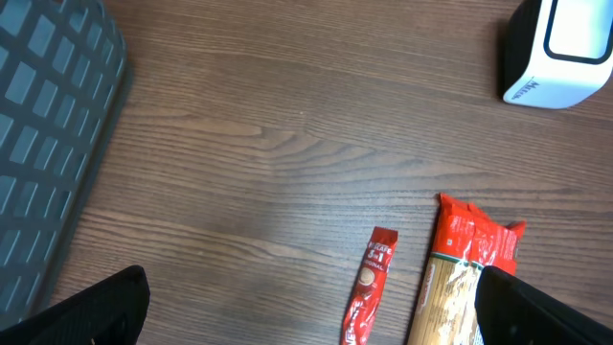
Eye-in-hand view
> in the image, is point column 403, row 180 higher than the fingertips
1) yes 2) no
1
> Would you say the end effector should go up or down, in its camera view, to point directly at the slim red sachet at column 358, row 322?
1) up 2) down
2
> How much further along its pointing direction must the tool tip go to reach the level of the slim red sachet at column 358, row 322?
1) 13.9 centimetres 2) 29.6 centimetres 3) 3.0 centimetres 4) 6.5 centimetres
1
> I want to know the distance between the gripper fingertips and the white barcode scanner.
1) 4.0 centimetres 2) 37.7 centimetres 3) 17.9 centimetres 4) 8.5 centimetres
2
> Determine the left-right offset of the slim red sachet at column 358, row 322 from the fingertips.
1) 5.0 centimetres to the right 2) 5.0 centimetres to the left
1
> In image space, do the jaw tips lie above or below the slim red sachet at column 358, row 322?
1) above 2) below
1
